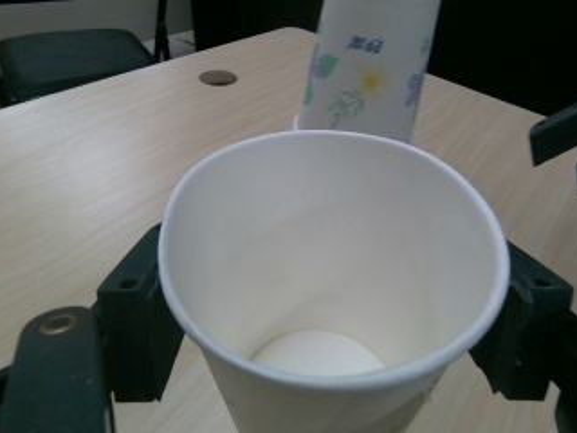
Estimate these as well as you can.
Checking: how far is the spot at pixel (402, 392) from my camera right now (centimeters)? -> 5.7 cm
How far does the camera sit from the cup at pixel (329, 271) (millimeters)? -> 115 mm
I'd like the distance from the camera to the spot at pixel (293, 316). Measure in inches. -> 5.0 in
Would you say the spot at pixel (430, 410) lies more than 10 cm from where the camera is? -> yes
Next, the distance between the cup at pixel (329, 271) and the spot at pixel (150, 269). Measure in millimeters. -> 56 mm
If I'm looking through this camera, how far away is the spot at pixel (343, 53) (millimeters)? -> 185 mm
